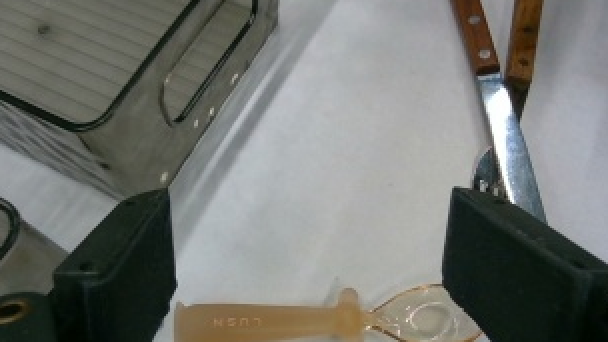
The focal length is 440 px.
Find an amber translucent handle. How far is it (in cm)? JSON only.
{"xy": [213, 325], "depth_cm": 17.7}
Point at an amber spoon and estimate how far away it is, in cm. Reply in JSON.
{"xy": [419, 317], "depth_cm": 19.1}
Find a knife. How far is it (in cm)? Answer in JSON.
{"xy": [519, 183], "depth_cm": 21.1}
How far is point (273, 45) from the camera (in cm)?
26.4
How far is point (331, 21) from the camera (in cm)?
27.3
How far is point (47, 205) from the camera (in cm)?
21.9
